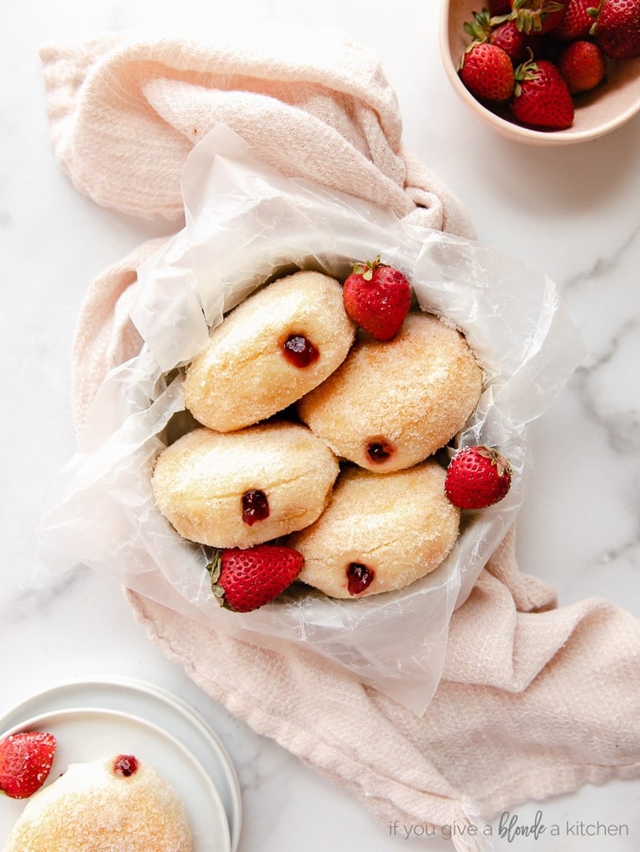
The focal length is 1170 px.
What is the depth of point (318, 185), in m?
0.61
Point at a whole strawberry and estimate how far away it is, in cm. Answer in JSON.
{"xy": [253, 575], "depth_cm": 56.9}
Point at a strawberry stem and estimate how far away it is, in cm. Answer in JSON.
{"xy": [215, 576], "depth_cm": 57.7}
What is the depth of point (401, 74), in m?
0.66
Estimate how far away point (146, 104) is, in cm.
61.9
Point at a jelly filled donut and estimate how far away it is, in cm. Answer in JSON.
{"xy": [244, 483], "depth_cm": 55.8}
